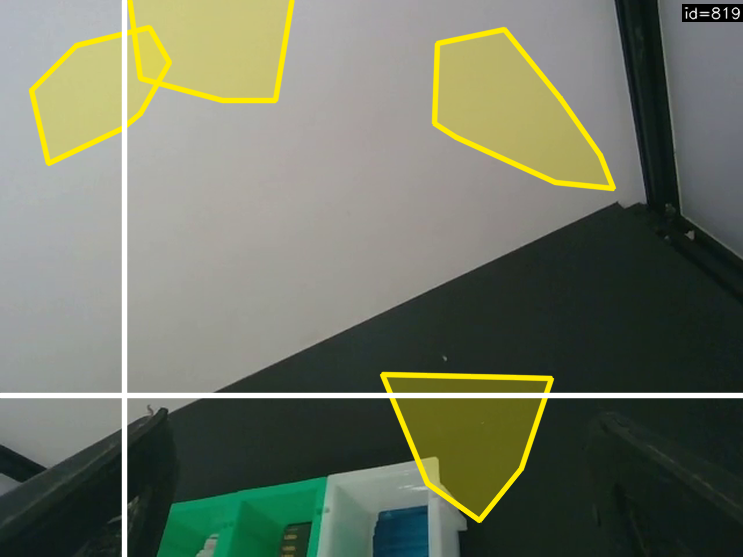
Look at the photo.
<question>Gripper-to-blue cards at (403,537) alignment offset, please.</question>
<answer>Right by 29 millimetres, down by 353 millimetres</answer>
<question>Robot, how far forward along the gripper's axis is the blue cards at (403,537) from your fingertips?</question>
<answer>219 millimetres</answer>
